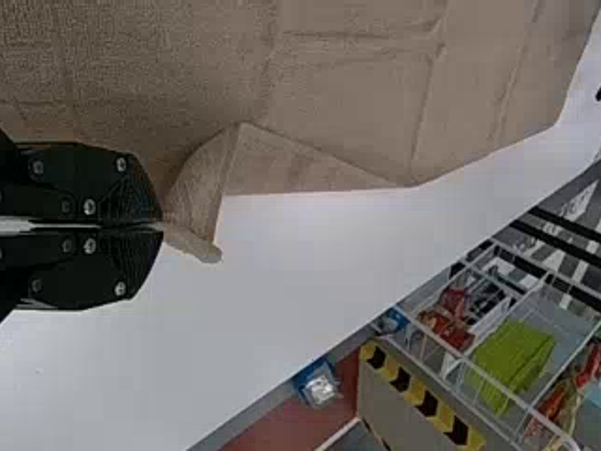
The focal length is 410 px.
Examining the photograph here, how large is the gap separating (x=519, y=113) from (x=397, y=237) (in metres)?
0.284

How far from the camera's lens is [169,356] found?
1.294 ft

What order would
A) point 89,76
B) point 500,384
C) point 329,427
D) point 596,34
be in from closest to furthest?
point 89,76 < point 596,34 < point 500,384 < point 329,427

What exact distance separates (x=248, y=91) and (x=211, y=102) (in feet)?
0.114

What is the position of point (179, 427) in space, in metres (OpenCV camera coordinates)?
(-0.132, 0.220, 0.441)

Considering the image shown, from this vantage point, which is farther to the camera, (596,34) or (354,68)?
(596,34)

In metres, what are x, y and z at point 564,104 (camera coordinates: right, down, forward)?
(0.462, -0.212, 0.711)

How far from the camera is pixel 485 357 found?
1.612m

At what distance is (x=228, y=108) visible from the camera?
331 millimetres

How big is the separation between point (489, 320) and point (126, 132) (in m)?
2.292

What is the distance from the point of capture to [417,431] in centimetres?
234.2

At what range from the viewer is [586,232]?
2104 mm

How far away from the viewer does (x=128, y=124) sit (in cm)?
29.1

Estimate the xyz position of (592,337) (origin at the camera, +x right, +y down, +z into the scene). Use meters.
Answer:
(1.221, 0.468, 1.701)

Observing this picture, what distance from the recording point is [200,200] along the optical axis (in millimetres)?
297

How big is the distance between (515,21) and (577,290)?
5.979 feet

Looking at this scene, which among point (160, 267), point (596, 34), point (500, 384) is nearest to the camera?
point (160, 267)

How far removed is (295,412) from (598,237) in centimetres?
190.8

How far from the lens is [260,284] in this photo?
431mm

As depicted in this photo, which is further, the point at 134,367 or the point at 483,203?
the point at 483,203

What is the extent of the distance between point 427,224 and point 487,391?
1.340m

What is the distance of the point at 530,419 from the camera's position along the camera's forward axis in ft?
4.738

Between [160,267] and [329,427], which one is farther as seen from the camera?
[329,427]
